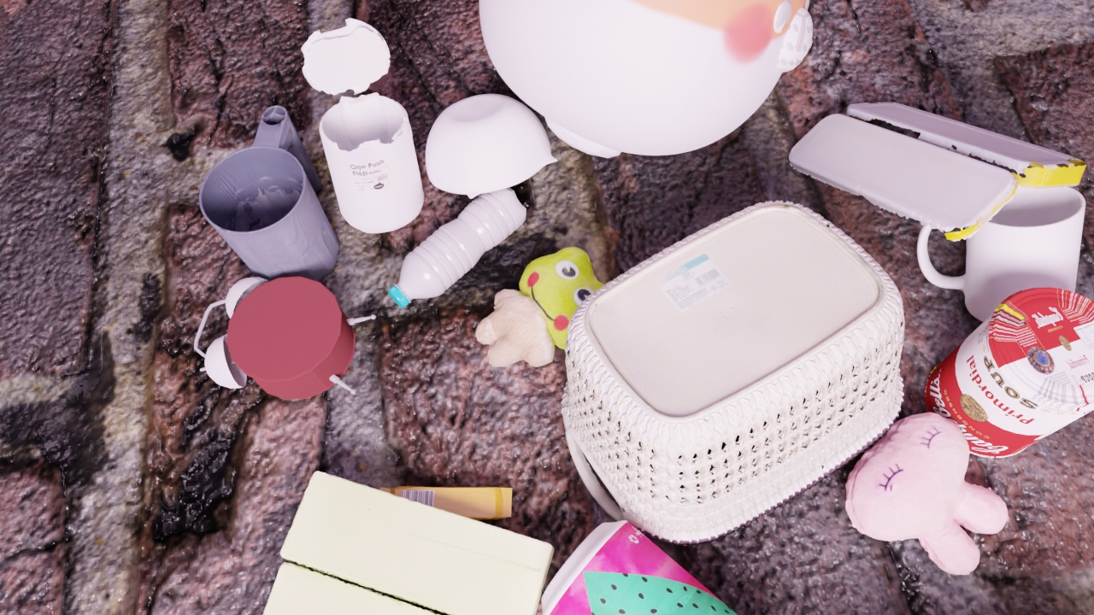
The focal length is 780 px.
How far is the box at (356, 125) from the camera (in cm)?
65.9
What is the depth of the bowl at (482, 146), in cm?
69.1
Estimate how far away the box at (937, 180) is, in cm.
63.6
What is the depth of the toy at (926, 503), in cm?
55.9
